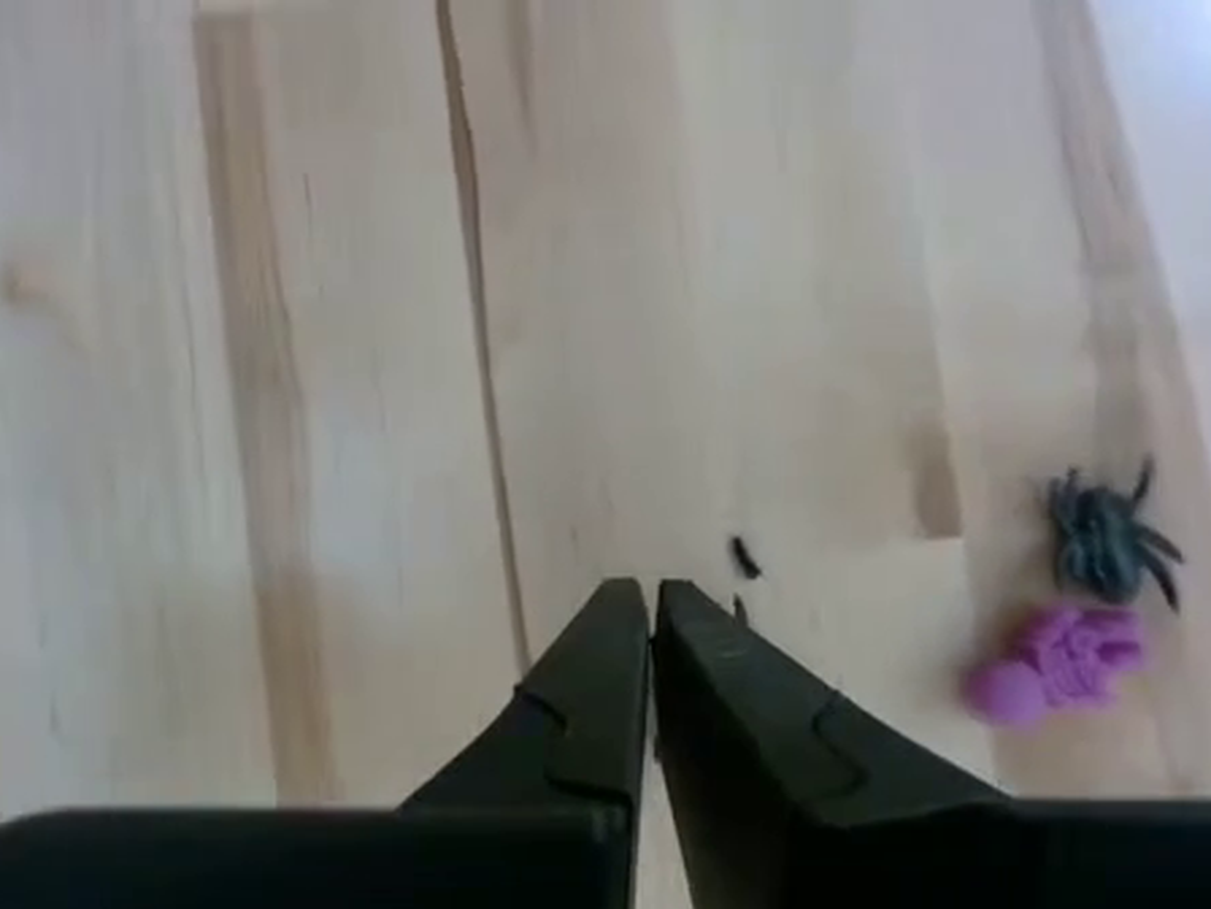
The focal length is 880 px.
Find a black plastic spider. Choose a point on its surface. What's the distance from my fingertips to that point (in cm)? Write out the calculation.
Where the fingertips would meet: pixel (661, 631), depth ≈ 10.9 cm
Black plastic spider: pixel (1112, 545), depth ≈ 16.7 cm
Forward = object depth - fingertip depth = 16.7 - 10.9 = 5.8 cm
Right of the fingertips ≈ 9.2 cm
Down from the fingertips ≈ -0.6 cm
Straight-line distance = √(forward² + right² + down²) = √(5.8² + 9.2² + (-0.6)²) = 10.9 cm
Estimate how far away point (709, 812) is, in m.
0.081
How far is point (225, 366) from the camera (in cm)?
15.3
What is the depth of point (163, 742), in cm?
14.8
